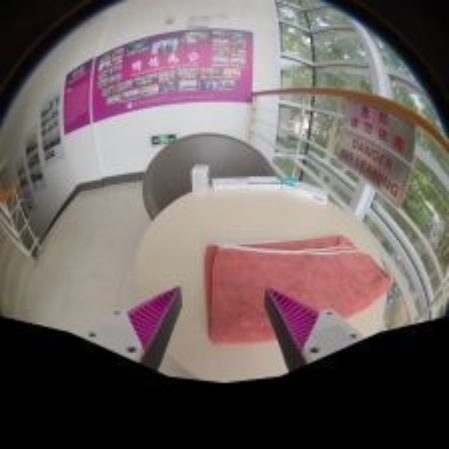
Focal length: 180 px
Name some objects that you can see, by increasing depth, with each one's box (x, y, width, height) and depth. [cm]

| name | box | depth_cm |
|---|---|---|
| red towel | [204, 237, 189, 106] | 26.6 |
| small white box | [192, 164, 16, 30] | 46.4 |
| small white box | [283, 180, 46, 24] | 51.7 |
| small white box | [212, 176, 37, 14] | 52.1 |
| small white box | [249, 176, 32, 14] | 52.7 |
| gray chair | [142, 134, 133, 84] | 96.6 |
| green exit sign | [152, 134, 24, 12] | 201.8 |

